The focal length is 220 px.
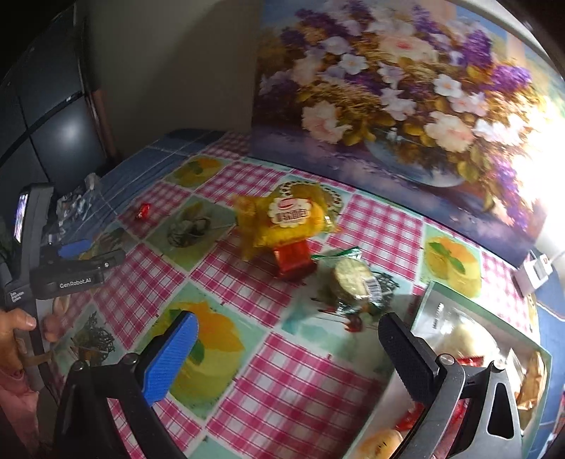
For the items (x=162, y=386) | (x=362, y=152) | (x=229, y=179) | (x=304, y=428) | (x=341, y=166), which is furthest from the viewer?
(x=229, y=179)

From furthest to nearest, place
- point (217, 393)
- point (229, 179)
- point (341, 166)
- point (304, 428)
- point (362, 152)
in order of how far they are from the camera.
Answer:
point (229, 179) > point (341, 166) > point (362, 152) > point (217, 393) > point (304, 428)

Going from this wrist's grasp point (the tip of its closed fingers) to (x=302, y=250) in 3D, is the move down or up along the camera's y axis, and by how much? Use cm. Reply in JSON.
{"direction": "up", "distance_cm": 3.5}

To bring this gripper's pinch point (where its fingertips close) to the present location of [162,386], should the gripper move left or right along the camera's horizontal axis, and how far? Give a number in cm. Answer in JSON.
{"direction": "left", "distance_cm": 5.0}

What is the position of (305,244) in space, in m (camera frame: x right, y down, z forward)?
(0.022, -0.004, 0.244)

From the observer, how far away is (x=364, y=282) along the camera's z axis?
210 mm

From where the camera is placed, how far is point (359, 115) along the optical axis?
0.281 meters

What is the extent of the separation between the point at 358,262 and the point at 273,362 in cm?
13.6

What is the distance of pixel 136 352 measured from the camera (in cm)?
18.3

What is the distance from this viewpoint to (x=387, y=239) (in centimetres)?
27.6

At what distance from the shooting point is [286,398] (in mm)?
164

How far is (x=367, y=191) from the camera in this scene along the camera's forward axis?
13.43 inches

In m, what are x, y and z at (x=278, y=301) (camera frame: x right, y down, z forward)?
(-0.008, 0.057, 0.228)

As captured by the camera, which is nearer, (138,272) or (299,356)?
(299,356)

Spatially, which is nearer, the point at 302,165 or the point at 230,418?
the point at 230,418

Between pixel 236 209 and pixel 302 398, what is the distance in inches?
8.10

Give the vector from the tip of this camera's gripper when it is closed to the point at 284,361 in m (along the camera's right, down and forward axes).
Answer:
(-0.003, 0.071, 0.058)

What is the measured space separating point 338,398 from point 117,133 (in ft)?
5.468

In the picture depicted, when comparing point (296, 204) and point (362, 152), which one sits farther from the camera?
point (362, 152)

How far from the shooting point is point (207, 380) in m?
0.173

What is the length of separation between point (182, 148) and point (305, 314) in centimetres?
53.8

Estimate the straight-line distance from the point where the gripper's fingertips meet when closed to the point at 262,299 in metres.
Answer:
0.106

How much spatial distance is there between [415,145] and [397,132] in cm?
3.4

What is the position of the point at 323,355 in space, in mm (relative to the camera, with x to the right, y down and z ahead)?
(36, 102, 190)

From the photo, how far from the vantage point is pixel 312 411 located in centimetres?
15.5

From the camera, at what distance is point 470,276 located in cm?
22.9

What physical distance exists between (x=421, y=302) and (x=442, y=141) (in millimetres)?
239
